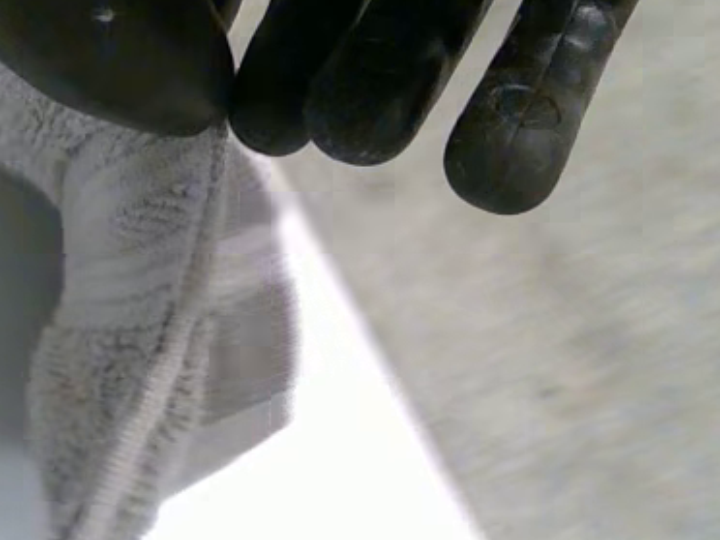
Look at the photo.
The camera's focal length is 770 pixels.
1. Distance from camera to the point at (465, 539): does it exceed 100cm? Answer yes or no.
no
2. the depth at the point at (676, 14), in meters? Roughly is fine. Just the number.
0.54
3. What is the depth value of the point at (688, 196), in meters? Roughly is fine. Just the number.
0.55
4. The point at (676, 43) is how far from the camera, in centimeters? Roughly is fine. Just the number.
54
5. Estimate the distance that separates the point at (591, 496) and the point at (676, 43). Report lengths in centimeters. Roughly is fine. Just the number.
33
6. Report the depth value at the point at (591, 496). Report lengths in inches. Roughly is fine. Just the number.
24
